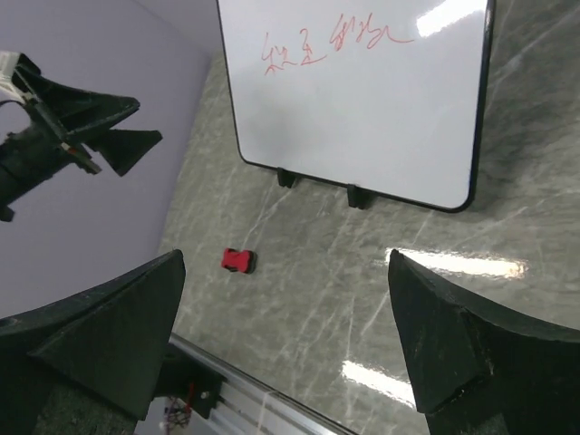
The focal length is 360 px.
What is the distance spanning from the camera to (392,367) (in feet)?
1.275

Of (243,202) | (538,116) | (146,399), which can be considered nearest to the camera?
(146,399)

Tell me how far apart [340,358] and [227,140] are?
517mm

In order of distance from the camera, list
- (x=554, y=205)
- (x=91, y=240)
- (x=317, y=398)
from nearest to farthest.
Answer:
(x=554, y=205) → (x=317, y=398) → (x=91, y=240)

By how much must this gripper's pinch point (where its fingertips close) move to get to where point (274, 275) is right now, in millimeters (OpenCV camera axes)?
(-30, 75, 408)

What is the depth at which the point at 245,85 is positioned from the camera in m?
0.562

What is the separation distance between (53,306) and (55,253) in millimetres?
785

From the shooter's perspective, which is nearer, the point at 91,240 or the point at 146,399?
the point at 146,399

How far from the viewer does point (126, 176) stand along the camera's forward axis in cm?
83.2

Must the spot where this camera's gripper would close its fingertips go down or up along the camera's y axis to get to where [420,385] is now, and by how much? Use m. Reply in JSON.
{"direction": "down", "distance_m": 0.034}

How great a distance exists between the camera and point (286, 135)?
52.4 centimetres

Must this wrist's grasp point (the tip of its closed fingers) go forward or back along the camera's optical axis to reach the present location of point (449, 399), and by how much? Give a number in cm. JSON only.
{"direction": "back", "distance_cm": 6.2}

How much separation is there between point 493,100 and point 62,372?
0.448 meters

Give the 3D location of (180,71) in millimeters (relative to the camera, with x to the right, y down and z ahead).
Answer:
(-303, -377, 924)

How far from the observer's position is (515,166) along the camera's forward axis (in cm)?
35.9

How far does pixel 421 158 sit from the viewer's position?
37.0 centimetres

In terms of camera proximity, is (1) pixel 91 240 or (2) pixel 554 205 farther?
(1) pixel 91 240

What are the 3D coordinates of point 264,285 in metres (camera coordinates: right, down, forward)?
(-0.052, 0.112, 0.566)

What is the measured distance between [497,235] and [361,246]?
0.526 feet

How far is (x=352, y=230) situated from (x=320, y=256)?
0.204 feet

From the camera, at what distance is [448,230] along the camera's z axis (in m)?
0.388

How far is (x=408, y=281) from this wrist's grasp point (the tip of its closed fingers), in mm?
52

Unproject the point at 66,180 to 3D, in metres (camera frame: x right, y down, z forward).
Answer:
(-0.489, -0.074, 0.749)

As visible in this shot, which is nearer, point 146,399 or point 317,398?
point 146,399

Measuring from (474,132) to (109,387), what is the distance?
33.4 centimetres

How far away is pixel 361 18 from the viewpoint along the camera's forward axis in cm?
37.0

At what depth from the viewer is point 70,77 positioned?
75.3cm
